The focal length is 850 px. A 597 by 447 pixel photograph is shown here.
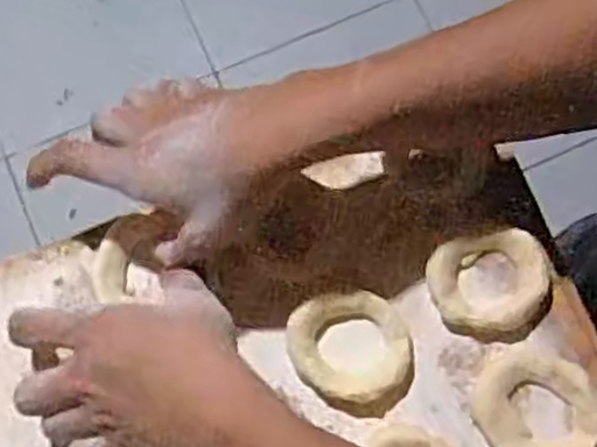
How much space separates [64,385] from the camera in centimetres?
42.7

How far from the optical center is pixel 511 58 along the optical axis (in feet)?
1.377

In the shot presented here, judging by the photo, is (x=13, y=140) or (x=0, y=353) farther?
(x=13, y=140)

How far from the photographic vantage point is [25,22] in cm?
161.2

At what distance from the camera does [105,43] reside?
1.659 metres

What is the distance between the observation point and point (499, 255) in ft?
1.581

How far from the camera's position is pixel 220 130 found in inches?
16.42

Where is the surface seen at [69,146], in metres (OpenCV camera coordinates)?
(-0.121, -0.041, 0.454)

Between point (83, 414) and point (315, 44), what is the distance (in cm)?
137.4

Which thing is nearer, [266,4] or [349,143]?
[349,143]

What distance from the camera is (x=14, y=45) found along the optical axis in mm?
1670

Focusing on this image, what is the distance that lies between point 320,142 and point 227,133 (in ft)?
0.150

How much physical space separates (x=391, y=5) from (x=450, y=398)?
135.5 centimetres

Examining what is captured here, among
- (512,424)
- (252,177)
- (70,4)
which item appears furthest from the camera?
(70,4)

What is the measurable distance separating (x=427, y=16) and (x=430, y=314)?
133.8 centimetres

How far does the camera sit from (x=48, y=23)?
1.611 m

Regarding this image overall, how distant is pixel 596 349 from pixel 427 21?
132.9cm

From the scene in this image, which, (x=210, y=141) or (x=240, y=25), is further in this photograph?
(x=240, y=25)

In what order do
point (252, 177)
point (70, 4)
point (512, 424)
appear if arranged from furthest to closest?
1. point (70, 4)
2. point (512, 424)
3. point (252, 177)

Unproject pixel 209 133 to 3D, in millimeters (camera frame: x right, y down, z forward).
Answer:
(-44, -45, 420)

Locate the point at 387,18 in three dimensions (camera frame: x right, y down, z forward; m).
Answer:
(0.181, -0.417, 1.702)

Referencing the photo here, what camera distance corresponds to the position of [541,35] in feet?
1.405

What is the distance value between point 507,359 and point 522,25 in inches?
7.12
